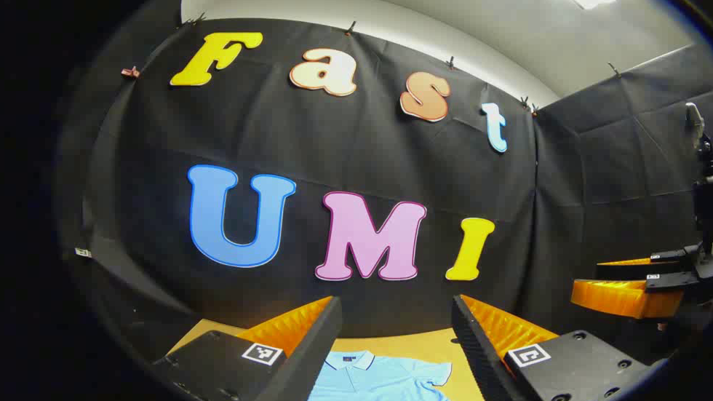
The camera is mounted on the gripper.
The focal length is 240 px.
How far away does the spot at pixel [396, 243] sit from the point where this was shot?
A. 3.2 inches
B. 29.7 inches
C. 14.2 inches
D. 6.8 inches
B
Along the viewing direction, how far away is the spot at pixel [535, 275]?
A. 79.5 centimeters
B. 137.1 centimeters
A
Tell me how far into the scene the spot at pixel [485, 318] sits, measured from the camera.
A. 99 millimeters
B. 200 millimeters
A
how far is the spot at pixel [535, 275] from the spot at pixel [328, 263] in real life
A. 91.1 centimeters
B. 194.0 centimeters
A
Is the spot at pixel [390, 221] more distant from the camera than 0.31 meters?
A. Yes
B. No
A
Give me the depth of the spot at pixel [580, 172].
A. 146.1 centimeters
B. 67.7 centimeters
B
